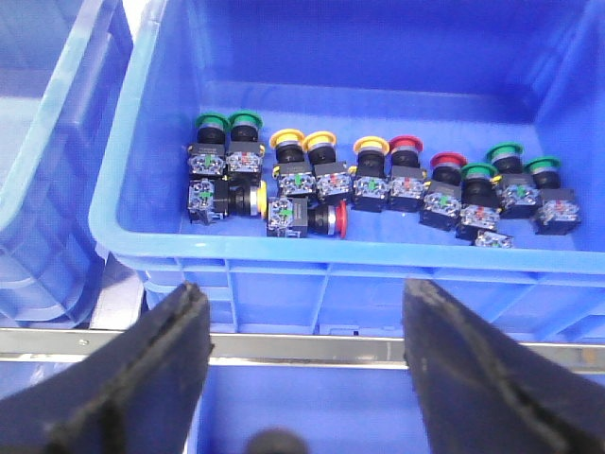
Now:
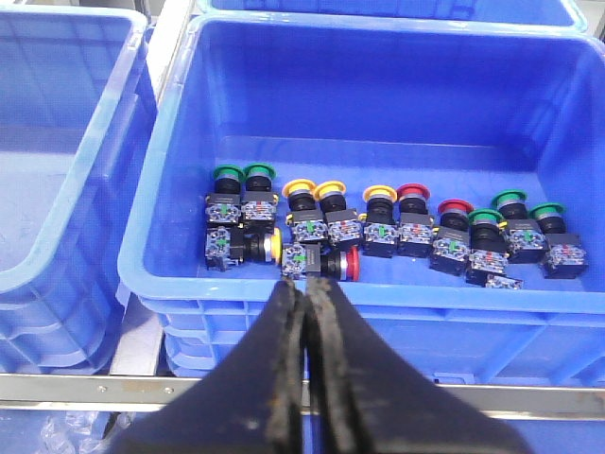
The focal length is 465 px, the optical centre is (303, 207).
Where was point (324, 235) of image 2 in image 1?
[312, 189]
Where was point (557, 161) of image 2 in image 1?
[556, 113]
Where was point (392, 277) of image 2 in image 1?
[381, 232]
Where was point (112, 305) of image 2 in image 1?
[91, 259]
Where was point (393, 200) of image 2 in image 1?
[385, 153]
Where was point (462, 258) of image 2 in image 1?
[453, 213]
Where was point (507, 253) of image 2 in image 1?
[499, 209]
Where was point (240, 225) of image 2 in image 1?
[225, 177]
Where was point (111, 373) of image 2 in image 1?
[91, 327]
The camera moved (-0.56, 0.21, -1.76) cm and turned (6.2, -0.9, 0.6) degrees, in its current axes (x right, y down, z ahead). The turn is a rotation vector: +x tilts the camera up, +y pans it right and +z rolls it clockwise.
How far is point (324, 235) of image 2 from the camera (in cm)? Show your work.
Same point in image 1: (312, 189)
Lens distortion: small
With the camera's turn undone = (312, 189) rotated by (-6.2, 0.9, -0.6) degrees = (319, 239)
Parallax in x = 319 − 324 = -5 px, too small to triangulate
Depth by eye ≈ 47.2 cm
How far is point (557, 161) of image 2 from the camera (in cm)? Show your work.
Same point in image 1: (556, 113)
Lens distortion: small
With the camera's turn undone = (556, 113) rotated by (-6.2, 0.9, -0.6) degrees = (561, 161)
Parallax in x = 561 − 557 = 4 px, too small to triangulate
Depth by eye ≈ 53.7 cm
